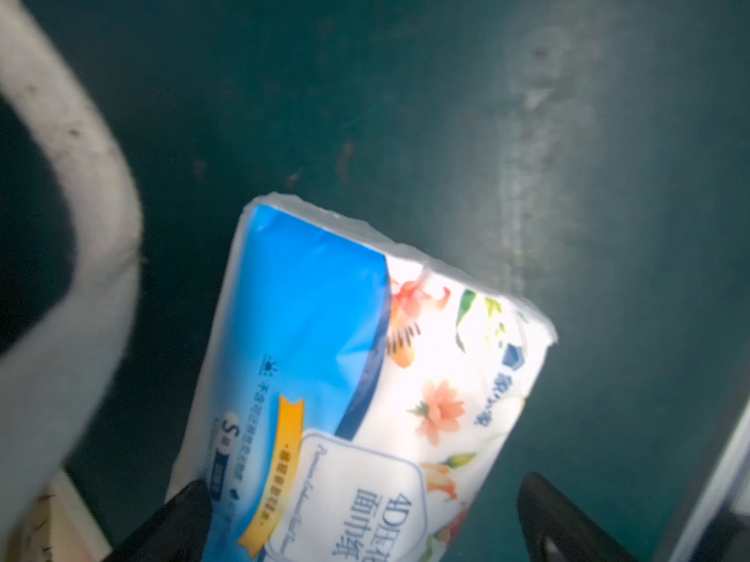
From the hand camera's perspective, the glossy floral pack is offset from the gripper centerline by forty-one millimetres up.
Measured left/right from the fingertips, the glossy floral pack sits two millimetres right.
